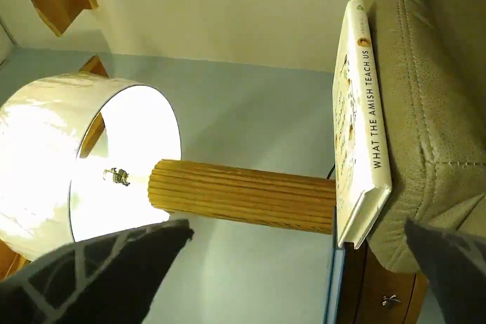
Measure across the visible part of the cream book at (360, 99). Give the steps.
Real size ~ 20.9 cm
Opposite edges: (358, 0), (364, 239)
Size in the image = sqrt((364 - 358)**2 + (239 - 0)**2) = 239 px
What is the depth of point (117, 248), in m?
0.082
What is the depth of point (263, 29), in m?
1.412
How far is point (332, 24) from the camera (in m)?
1.327
